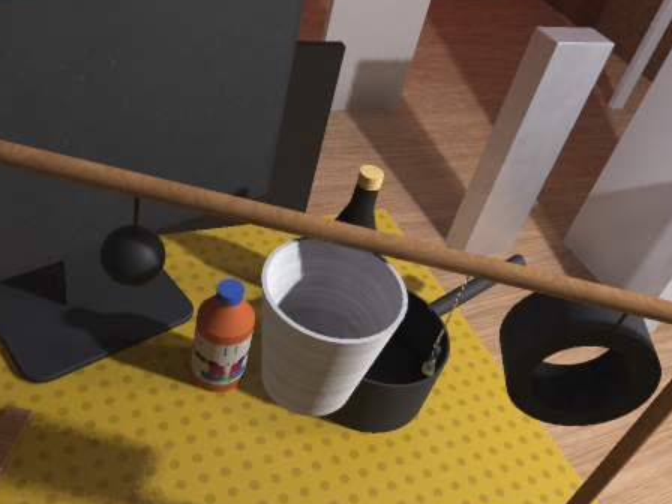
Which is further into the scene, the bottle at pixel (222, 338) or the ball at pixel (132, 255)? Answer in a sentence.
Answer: The farther one is the bottle.
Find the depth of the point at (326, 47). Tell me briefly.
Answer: Roughly 121.5 centimetres.
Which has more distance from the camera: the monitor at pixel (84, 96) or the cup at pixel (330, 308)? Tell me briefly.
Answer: Farther: the monitor
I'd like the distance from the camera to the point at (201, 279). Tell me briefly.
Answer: 94.5 centimetres, roughly.
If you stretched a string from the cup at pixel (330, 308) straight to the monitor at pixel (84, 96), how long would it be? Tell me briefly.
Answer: Roughly 36.6 centimetres in a straight line.
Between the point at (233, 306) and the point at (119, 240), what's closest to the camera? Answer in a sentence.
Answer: That would be the point at (119, 240).
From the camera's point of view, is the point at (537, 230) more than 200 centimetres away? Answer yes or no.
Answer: yes
